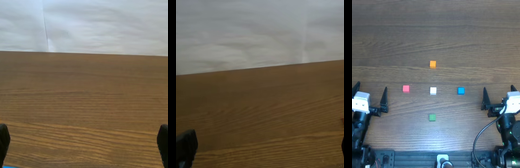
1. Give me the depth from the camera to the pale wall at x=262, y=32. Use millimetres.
581mm
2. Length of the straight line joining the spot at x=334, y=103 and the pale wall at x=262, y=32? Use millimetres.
363mm
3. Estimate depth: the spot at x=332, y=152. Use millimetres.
273mm
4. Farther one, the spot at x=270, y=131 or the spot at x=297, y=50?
the spot at x=297, y=50
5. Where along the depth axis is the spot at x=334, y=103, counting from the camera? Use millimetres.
402mm
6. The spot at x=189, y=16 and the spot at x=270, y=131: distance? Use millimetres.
470mm
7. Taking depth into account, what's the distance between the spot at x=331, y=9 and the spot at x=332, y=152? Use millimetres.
528mm
